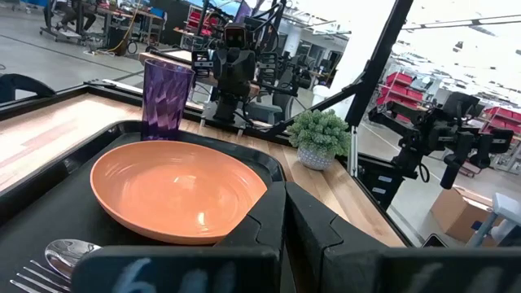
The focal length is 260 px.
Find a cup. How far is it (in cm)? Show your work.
Position in the image: (168, 77)
Edge pixels: (143, 99), (185, 102)
Apparent size = sqrt((185 - 143)**2 + (102 - 99)**2) = 42 px
Physical size ~ 7.6 cm
Distance from the camera = focal length * physical size / apparent size = 260 * 7.6 / 42 = 47.0 cm
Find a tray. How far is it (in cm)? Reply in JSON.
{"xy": [50, 206], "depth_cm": 30.7}
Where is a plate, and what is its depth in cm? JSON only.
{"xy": [177, 191], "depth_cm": 40.5}
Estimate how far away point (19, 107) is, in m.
0.484
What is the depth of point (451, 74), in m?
4.493
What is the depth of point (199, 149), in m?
0.491
